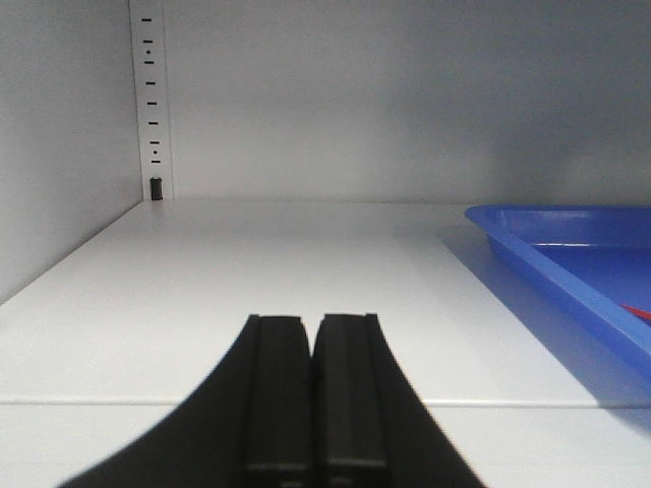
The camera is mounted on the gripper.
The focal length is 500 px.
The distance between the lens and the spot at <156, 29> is forty-nine centimetres.
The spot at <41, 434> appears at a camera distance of eighteen centimetres.
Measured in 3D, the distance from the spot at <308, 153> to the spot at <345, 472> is forty-seven centimetres.
